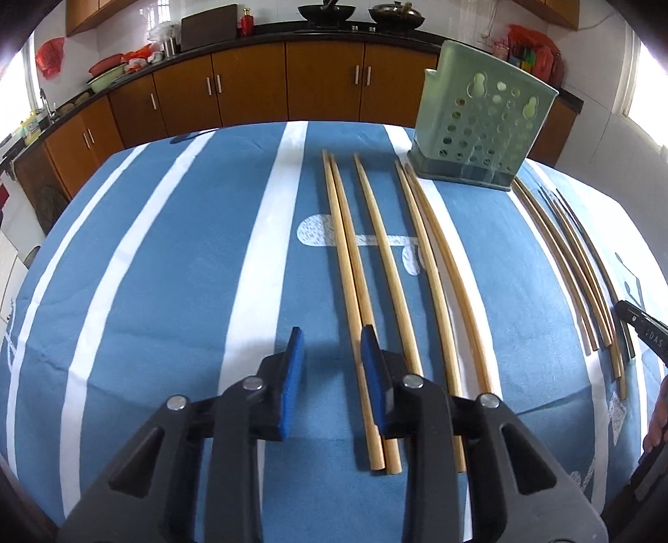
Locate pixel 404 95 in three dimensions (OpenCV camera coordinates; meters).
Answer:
(0.369, -0.925, 1.067)

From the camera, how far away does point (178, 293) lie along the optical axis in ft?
0.483

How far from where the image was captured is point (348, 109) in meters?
1.151

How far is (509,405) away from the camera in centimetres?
11.0

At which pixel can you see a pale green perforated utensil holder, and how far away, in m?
(480, 117), 0.174 m

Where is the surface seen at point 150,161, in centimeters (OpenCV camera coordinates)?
(-24.8, -15.1, 25.8)

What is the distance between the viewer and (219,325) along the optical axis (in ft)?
0.448

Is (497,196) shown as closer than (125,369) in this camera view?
No

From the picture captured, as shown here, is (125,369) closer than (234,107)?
Yes

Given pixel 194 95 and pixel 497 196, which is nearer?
pixel 497 196

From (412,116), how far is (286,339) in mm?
1439

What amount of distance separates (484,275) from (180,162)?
0.336 metres

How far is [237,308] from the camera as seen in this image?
14.4cm

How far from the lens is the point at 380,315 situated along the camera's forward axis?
14.6 cm

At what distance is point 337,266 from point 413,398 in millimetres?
107

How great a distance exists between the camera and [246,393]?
70mm

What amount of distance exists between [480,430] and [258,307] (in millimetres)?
128

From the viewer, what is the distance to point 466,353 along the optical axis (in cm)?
13.2
